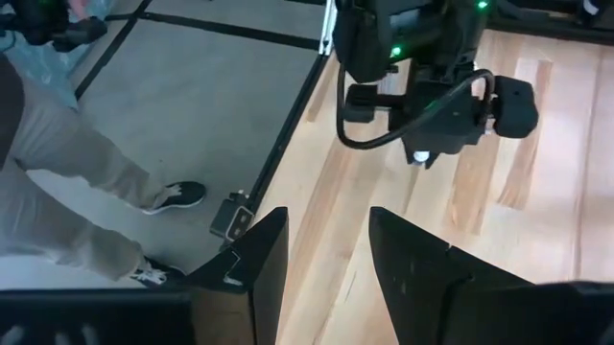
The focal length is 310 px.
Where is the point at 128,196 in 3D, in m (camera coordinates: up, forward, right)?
(-0.097, 1.181, -0.673)

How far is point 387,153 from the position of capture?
1.424ft

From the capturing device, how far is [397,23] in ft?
0.735

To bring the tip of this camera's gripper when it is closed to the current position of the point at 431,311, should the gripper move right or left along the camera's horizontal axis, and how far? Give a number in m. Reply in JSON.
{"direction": "right", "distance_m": 0.018}

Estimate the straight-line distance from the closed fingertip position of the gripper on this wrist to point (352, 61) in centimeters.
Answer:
18.5

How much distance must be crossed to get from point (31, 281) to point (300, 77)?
1.560m

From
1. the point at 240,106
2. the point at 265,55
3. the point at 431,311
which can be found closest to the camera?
the point at 431,311

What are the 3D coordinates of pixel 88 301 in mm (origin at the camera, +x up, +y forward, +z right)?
(-15, 35, -25)

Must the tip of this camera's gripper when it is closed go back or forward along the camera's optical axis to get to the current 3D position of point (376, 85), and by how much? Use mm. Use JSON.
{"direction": "forward", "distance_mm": 234}

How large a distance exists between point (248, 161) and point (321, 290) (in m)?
1.133

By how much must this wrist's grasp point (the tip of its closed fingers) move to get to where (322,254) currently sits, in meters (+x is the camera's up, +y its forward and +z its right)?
(-0.087, 0.286, 0.011)

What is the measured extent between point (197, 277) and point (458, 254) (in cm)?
5.8

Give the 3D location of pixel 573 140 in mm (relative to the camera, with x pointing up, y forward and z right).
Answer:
(40, 397, 344)

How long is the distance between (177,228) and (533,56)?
1.367 meters

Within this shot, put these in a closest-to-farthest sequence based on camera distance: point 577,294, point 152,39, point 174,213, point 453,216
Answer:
point 577,294 → point 453,216 → point 174,213 → point 152,39

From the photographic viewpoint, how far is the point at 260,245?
0.076 meters

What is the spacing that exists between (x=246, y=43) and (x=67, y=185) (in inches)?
47.56

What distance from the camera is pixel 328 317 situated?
1.198 feet

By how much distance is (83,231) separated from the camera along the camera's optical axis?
0.940 metres

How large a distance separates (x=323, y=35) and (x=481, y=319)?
528 millimetres

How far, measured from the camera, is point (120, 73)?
6.110 ft

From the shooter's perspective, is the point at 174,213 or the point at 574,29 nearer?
the point at 574,29

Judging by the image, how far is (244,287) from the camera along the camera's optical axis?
0.057 metres

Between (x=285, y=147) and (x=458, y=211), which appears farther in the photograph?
(x=285, y=147)

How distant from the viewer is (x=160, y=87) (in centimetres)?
175.6

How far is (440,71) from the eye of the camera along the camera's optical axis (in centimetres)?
28.0

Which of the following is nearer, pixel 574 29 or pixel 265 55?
pixel 574 29
